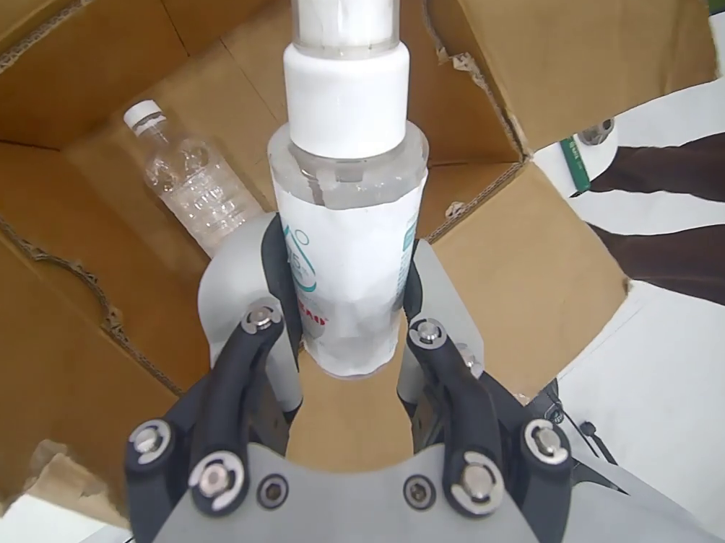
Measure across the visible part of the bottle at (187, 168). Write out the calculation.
Actual size ≈ 6.5 cm
Edges: (157, 194), (212, 147)
Size in the image = √((212 − 157)² + (194 − 147)²) = 72 px
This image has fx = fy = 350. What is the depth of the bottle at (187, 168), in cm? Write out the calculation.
Distance from the camera = focal length × actual size ÷ size in the image = 350 × 6.5 ÷ 72 = 31.6 cm
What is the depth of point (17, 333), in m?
0.153
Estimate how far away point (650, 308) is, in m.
1.478
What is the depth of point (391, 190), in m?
0.085
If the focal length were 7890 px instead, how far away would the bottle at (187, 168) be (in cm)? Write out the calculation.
Distance from the camera = focal length × actual size ÷ size in the image = 7890 × 6.5 ÷ 72 = 712.3 cm
